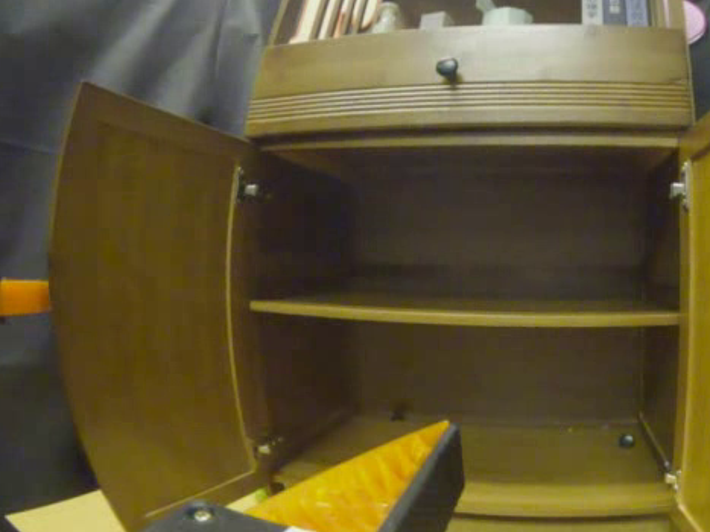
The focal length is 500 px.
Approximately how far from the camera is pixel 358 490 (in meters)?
0.122

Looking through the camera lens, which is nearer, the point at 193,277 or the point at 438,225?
the point at 193,277

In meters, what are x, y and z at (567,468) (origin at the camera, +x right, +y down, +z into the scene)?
(0.285, 0.358, 0.630)

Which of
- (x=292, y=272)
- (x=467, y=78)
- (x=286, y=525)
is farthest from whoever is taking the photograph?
(x=292, y=272)

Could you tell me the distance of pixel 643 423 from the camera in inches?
28.74

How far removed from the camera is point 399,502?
0.114 metres

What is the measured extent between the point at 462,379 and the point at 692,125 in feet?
2.150

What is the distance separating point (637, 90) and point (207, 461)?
0.704m

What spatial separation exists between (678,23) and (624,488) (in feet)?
2.382

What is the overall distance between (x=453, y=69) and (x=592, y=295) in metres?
0.513

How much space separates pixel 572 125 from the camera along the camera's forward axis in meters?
0.469

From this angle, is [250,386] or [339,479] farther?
[250,386]

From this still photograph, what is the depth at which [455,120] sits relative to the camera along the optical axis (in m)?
0.515

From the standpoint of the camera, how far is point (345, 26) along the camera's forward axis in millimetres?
844

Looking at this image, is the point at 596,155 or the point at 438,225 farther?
the point at 438,225

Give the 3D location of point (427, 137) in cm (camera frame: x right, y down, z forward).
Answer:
(7.8, -16.6, 54.0)

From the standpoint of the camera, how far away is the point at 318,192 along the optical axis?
0.803 m

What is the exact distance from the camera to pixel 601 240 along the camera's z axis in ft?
2.498

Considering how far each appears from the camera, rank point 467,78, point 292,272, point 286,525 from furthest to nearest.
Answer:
point 292,272
point 467,78
point 286,525

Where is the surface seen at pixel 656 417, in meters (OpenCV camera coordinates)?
(0.431, 0.280, 0.609)

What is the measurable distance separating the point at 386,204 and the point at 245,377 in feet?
1.512

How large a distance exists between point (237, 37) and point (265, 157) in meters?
0.572

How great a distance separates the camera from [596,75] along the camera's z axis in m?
0.458
